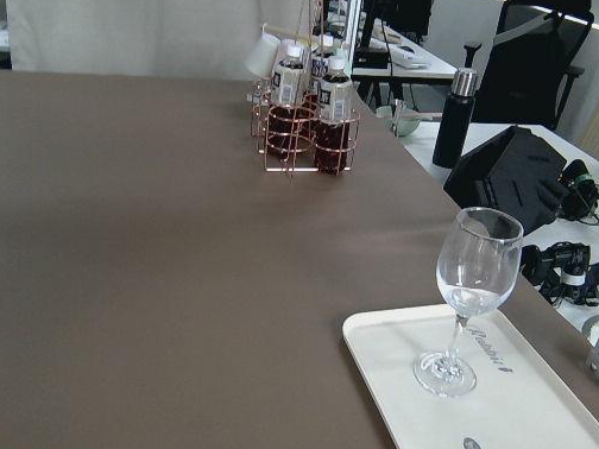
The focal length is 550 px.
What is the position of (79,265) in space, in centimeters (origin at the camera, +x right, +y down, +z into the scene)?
(-32.9, 6.1, 83.2)

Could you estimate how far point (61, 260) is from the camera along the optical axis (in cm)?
84.4

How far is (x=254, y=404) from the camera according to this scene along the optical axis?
59.3cm

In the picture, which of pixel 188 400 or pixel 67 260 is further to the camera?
pixel 67 260

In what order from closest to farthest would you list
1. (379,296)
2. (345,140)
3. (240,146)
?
(379,296) → (345,140) → (240,146)

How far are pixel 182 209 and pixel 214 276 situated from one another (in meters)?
0.247

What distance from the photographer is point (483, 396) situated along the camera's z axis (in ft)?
2.032

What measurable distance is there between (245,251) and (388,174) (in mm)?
496

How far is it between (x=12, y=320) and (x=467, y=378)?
57.0 centimetres

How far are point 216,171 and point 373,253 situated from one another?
1.513 ft

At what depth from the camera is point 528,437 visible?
1.858 ft

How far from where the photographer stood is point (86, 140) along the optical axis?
4.463 ft

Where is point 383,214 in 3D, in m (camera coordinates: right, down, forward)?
(0.163, -0.020, 1.066)

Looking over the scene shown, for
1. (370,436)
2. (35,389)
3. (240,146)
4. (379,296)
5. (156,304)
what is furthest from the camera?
(240,146)

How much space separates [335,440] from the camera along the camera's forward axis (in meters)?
0.554

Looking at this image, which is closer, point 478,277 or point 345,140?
point 478,277

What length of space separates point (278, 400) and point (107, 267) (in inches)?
14.77

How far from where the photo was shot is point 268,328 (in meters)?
0.718

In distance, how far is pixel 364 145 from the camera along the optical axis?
1.458 meters

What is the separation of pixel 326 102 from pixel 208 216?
1.312 ft

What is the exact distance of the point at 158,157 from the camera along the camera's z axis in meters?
1.277

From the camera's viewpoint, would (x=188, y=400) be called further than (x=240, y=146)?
No

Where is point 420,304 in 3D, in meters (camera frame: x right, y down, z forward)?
(0.175, 0.116, 0.789)
